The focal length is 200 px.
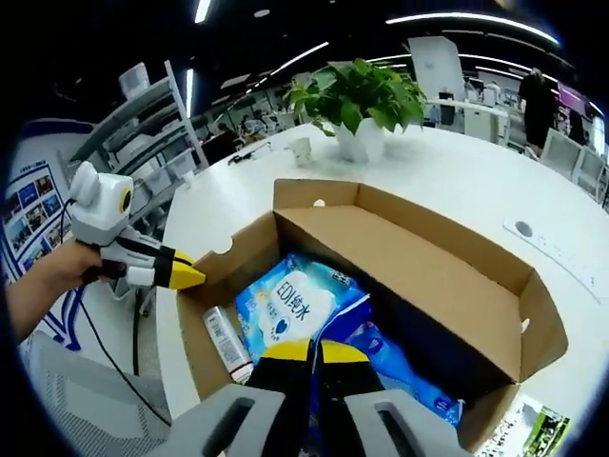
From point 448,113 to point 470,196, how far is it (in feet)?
14.801

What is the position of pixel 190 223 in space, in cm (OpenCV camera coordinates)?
(-38.5, -6.8, 54.6)

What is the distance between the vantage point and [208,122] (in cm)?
465.6

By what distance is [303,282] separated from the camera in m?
0.171

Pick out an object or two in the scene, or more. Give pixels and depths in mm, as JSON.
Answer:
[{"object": "white tube", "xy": [226, 334], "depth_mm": 182}, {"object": "small cup", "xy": [302, 149], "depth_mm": 581}, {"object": "potted plant", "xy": [357, 90], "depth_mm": 354}, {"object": "open cardboard shoe box", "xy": [420, 257], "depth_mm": 180}]

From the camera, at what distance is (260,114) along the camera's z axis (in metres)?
5.040

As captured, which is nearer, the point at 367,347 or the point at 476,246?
the point at 367,347

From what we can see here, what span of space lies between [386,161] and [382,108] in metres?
0.162

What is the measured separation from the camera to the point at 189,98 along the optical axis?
3538mm

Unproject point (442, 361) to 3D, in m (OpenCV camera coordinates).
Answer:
(0.088, 0.079, 0.099)

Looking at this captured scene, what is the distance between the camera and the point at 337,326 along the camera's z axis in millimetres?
124

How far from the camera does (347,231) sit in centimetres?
20.9

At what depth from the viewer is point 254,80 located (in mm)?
4436

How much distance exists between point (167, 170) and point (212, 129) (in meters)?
4.566

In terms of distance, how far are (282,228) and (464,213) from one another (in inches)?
12.00

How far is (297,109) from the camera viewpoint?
44.4 cm

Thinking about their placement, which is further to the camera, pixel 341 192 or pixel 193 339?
pixel 341 192

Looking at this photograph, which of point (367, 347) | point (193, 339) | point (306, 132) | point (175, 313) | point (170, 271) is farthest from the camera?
point (306, 132)
